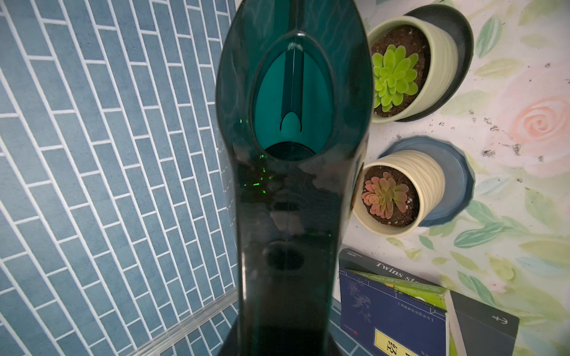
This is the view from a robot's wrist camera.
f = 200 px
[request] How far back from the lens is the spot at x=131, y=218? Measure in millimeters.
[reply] 502 mm.
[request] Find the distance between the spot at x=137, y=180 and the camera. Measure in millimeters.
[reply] I'd say 500 mm.
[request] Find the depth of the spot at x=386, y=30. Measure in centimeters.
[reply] Maybe 23.0 cm.
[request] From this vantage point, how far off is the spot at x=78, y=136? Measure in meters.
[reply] 0.425 m.
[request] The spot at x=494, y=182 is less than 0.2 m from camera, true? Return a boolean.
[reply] false
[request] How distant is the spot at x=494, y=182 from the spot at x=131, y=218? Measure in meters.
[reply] Straight line: 0.699 m.
